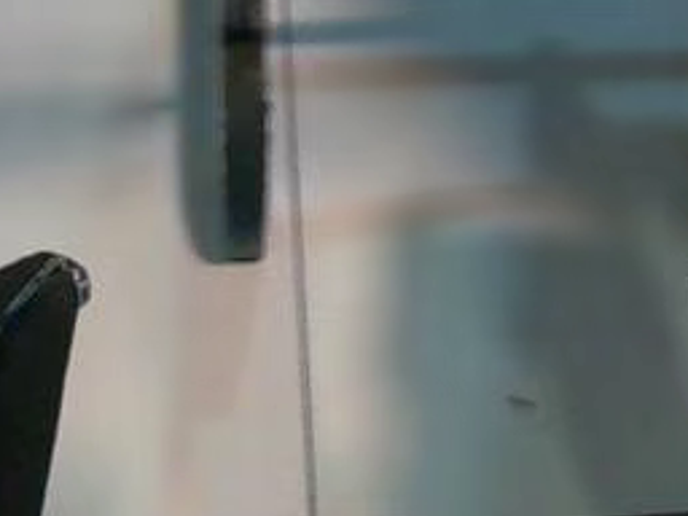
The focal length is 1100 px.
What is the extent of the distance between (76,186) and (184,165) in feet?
0.226

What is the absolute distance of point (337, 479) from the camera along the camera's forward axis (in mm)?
671

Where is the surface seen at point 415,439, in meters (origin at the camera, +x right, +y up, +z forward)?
(0.042, -0.109, 0.679)

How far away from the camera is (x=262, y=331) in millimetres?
681

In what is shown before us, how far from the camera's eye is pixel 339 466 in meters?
0.673

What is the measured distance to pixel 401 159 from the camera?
0.714 metres

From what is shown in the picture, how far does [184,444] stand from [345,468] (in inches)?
3.87

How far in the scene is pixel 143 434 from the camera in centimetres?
66.5

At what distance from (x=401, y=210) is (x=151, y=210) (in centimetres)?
16.0

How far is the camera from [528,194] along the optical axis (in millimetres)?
722

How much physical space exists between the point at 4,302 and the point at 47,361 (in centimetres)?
1.1

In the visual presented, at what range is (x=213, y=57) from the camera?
0.709 meters

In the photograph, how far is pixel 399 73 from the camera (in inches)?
28.69

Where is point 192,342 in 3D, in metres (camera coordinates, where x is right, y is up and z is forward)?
(-0.094, -0.051, 0.676)

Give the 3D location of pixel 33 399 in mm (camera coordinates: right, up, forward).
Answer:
(-28, -13, 99)

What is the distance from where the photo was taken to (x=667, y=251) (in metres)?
0.725
